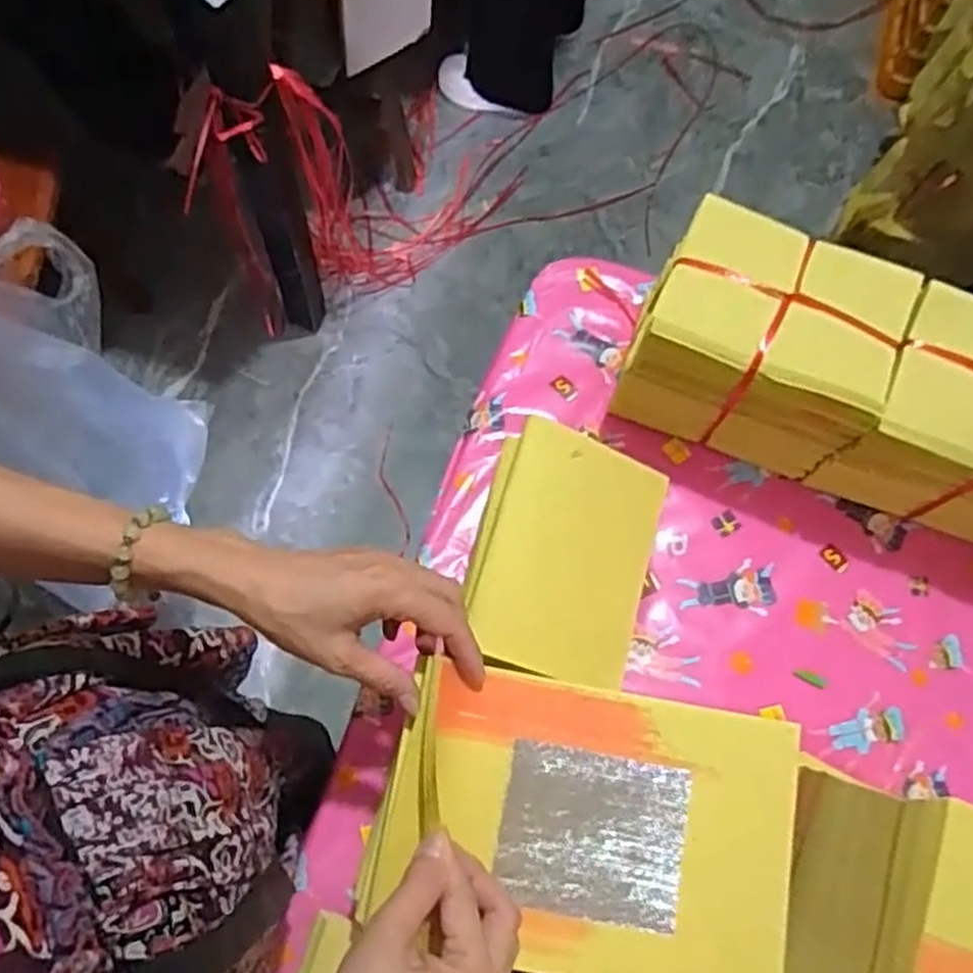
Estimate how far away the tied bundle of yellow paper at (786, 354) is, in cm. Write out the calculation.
Edge pixels: (647, 299), (889, 391)
True size ≈ 19.6 cm
Size in pixels = √((889 − 647)² + (391 − 299)²) = 259 px
Focal length ≈ 800 px
Distance from the camera = focal length × true size ÷ size in pixels = 800 × 19.6 ÷ 259 = 60.5 cm
